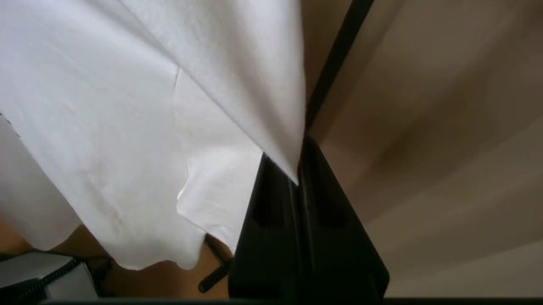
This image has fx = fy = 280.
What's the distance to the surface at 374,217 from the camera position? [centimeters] About 78.7 centimeters
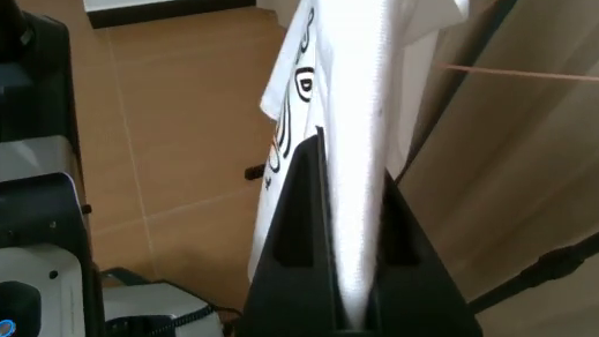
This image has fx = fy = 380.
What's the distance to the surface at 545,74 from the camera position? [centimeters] About 61.9 centimeters
